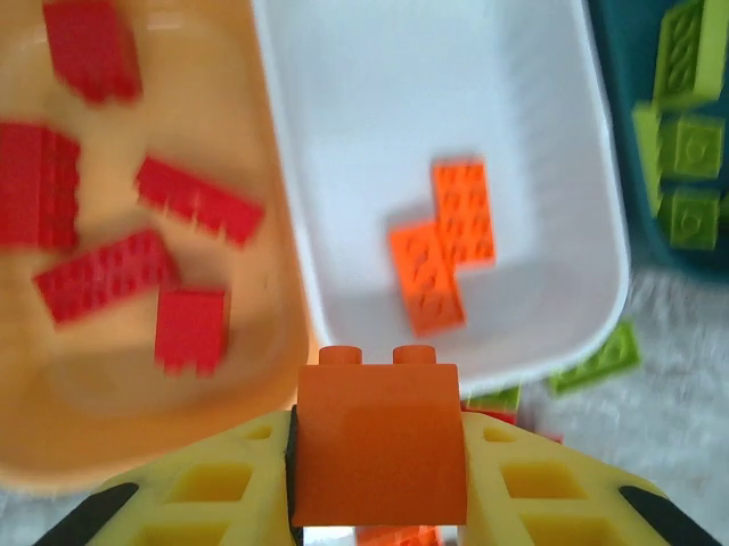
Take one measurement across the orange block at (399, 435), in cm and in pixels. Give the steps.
Real size ≈ 3.0 cm
Endpoints: (298, 436), (463, 435)
Size in the image = √((463 − 298)² + (436 − 435)²) = 165 px
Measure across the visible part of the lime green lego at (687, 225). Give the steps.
Real size ≈ 3.6 cm
Endpoints: (687, 248), (689, 190)
Size in the image = √((689 − 687)² + (248 − 190)²) = 58 px
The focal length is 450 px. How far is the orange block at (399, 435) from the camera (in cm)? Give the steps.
Depth = focal length × real size ÷ size in the image = 450 × 3.0 ÷ 165 = 8.2 cm
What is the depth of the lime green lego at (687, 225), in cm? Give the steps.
Depth = focal length × real size ÷ size in the image = 450 × 3.6 ÷ 58 = 27.9 cm
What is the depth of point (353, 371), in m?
0.09
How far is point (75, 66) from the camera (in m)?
0.22
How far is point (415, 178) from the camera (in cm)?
27.4
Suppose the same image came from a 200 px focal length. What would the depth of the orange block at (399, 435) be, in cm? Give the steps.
Depth = focal length × real size ÷ size in the image = 200 × 3.0 ÷ 165 = 3.6 cm
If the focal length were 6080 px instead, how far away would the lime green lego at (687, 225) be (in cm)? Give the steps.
Depth = focal length × real size ÷ size in the image = 6080 × 3.6 ÷ 58 = 377.4 cm
